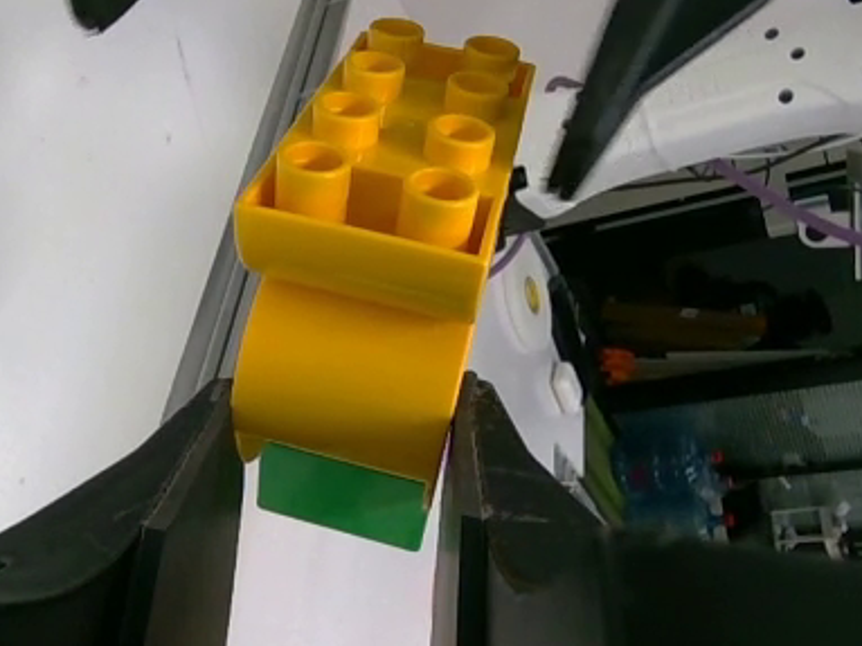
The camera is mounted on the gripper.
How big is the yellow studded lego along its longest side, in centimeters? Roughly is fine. 7 centimetres.
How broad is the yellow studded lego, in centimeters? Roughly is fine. 3 centimetres.
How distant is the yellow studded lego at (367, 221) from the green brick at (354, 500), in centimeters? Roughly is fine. 5 centimetres.
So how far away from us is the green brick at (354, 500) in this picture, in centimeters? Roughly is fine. 14 centimetres.
